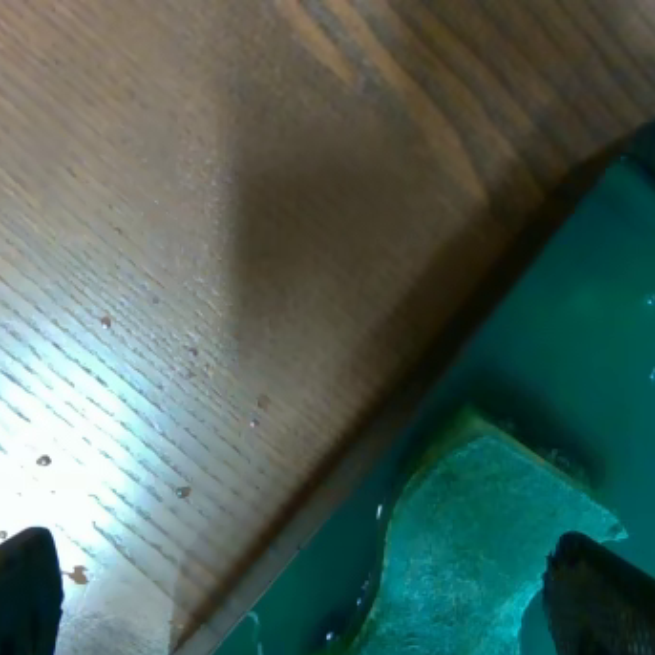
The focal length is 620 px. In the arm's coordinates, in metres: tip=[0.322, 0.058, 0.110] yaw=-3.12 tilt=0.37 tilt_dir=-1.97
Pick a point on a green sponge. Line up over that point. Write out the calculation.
Green sponge: at (487, 505)
Going straight down, the gripper lands at: (246, 399)
Offset right in the picture ≈ 0.076 m
Offset up in the picture ≈ -0.032 m
Picture right, in the arm's axes = (cos(yaw), sin(yaw)) = (cos(-3.12), sin(-3.12)) = (-1.000, -0.022)
Picture up, in the arm's axes = (-sin(yaw), cos(yaw)) = (0.022, -1.000)
Move = offset right * picture right + offset up * picture up = 0.076 * (-1.000, -0.022) + (-0.032) * (0.022, -1.000) = (-0.077, 0.030) m
New position = tip + move = (0.322, 0.058) + (-0.077, 0.030) = (0.245, 0.088) m
Distance to move = sqrt((-0.077)^2 + 0.030^2) = 0.083 m
Lined up before moving (within 0.02 m)? 0.083 >= 0.02, so no
